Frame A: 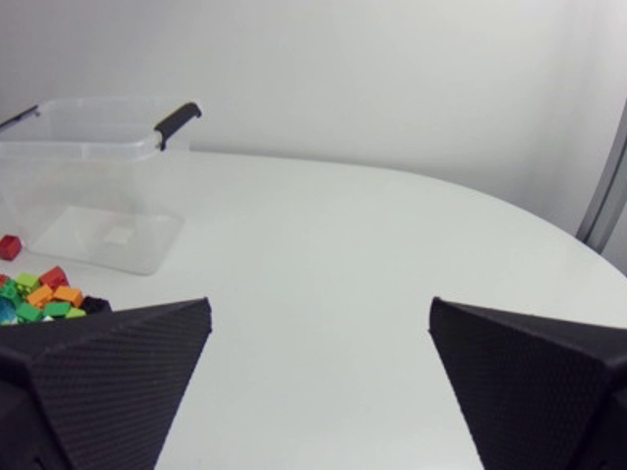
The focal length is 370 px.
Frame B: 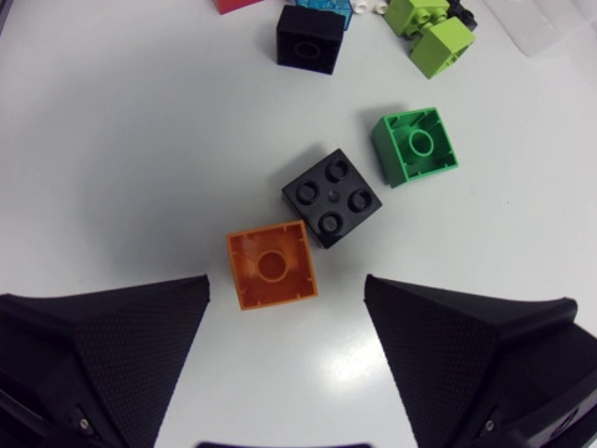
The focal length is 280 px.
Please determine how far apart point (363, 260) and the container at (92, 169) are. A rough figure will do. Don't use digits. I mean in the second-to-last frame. Thirty-five centimetres
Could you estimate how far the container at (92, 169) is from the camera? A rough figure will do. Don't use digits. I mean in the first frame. Thirty-two centimetres
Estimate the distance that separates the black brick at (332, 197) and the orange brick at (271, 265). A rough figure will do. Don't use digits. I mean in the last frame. Four centimetres
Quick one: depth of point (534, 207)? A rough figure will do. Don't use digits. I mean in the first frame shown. Eighty centimetres
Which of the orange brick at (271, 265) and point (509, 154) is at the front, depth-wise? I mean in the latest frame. The orange brick at (271, 265)
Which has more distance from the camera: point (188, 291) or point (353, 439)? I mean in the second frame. Point (353, 439)
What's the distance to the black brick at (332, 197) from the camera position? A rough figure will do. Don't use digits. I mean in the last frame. Twelve centimetres
